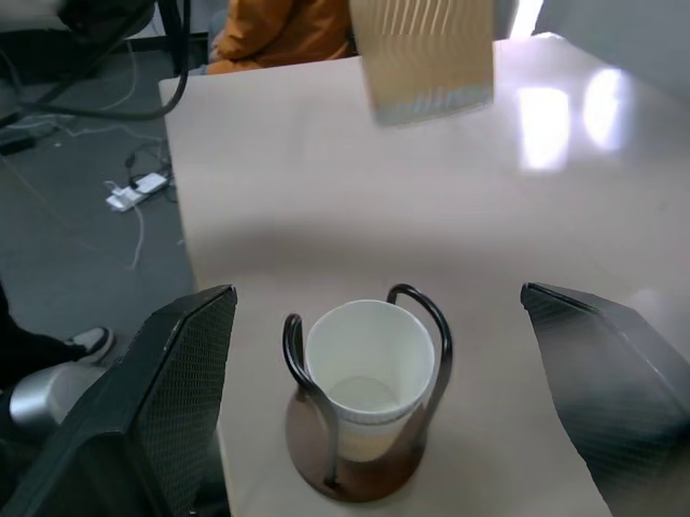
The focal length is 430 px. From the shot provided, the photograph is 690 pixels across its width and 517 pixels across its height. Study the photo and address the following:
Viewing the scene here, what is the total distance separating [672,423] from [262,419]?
0.291 meters

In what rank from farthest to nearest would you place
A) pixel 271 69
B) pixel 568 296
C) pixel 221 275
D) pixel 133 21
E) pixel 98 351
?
pixel 98 351 > pixel 271 69 > pixel 221 275 > pixel 133 21 > pixel 568 296

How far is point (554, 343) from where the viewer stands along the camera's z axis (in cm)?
8.8

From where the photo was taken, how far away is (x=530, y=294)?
100 millimetres

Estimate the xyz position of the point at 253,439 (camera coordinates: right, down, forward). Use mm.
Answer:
(-62, 129, 305)

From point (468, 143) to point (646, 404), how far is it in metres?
0.565

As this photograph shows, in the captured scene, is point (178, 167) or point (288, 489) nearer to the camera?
point (288, 489)

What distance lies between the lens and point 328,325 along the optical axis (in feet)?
0.844

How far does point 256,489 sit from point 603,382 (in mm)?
270

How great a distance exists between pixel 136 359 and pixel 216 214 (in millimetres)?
421

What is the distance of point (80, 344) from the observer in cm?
126.0

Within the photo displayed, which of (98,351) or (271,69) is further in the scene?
(98,351)

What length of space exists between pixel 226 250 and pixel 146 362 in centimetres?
37.8

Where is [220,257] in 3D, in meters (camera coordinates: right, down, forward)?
(-0.120, -0.002, 0.425)

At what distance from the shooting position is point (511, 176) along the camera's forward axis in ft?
1.756

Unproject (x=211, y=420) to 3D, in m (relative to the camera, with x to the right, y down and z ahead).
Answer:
(-0.025, 0.032, 0.084)

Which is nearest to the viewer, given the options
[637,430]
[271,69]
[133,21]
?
[637,430]

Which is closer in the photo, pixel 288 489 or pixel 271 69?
pixel 288 489

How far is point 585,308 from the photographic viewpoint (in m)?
0.079

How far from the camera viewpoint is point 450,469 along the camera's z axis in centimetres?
29.5

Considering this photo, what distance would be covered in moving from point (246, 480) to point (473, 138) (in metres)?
0.507

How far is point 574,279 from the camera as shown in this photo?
418 millimetres

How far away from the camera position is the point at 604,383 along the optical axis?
0.238 ft
